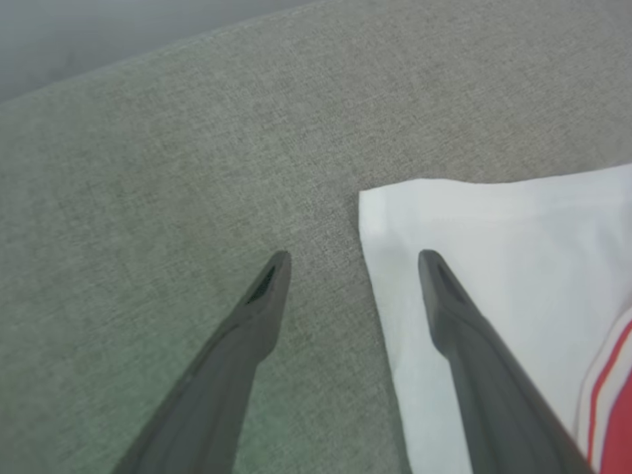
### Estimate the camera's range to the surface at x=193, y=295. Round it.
4 inches

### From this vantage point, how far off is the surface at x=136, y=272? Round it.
4 inches

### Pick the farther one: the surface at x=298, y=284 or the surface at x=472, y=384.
the surface at x=298, y=284

